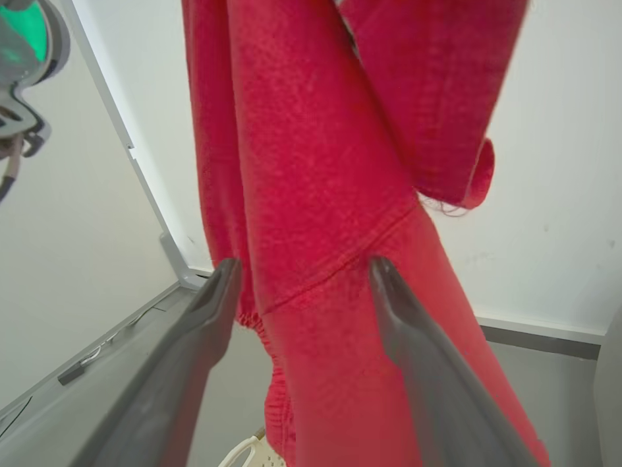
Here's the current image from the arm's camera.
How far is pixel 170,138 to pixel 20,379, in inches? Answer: 27.1 inches
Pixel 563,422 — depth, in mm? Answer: 481 millimetres
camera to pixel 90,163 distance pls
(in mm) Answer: 817 millimetres
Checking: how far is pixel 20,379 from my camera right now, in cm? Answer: 72.4 centimetres
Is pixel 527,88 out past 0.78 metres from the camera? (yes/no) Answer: No
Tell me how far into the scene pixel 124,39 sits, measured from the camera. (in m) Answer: 0.791 metres
